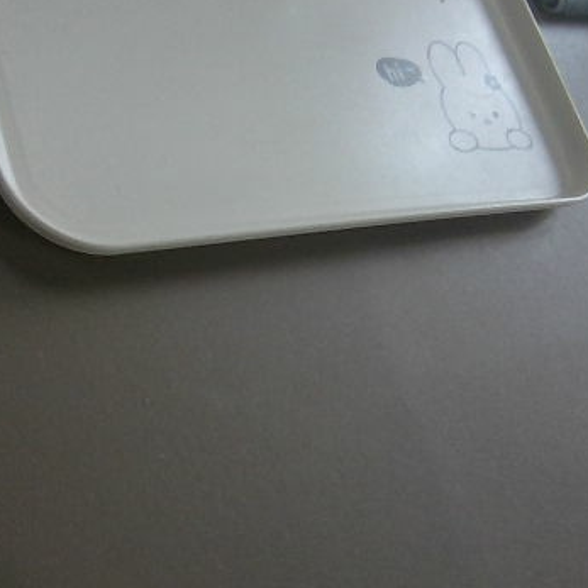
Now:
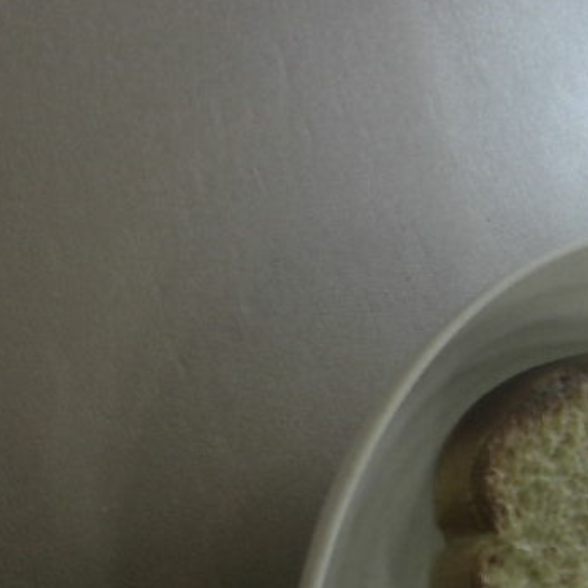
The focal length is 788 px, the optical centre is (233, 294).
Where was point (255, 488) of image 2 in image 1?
out of view
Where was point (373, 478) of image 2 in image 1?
out of view
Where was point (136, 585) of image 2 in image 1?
out of view
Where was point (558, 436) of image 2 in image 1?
out of view
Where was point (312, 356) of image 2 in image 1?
out of view
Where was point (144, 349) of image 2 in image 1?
out of view
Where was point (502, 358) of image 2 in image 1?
out of view
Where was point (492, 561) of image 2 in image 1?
out of view
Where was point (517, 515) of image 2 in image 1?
out of view
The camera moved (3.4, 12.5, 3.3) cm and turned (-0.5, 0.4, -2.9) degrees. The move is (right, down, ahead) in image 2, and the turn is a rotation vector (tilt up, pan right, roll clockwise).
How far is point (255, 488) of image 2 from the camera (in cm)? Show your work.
In image 1: out of view, so can't triangulate
Estimated depth ≈ 18.3 cm
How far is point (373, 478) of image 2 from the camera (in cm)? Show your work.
In image 1: out of view, so can't triangulate
Estimated depth ≈ 17.3 cm
